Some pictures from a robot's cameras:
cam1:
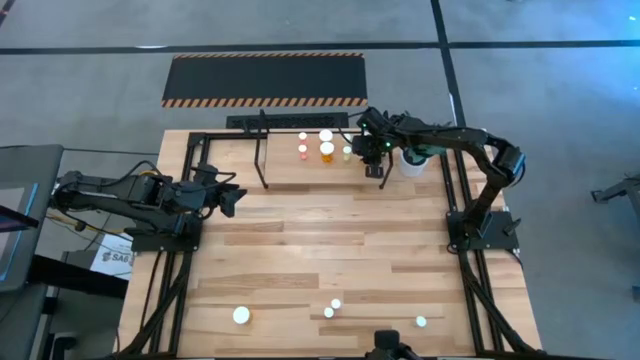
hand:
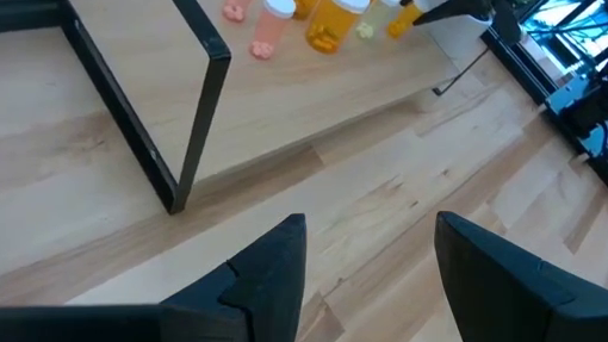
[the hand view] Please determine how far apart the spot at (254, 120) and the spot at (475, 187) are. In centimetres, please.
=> The actual distance between the spot at (254, 120) and the spot at (475, 187) is close to 30.3 centimetres.
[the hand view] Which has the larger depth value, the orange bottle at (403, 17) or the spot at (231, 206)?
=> Measured from the camera, the farther of the orange bottle at (403, 17) and the spot at (231, 206) is the orange bottle at (403, 17).
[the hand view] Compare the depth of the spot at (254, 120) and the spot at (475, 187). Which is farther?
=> Of the spot at (254, 120) and the spot at (475, 187), the one farther from the camera is the spot at (475, 187).
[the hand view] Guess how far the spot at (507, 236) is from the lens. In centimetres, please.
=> The camera sees the spot at (507, 236) at a depth of 45.5 centimetres.
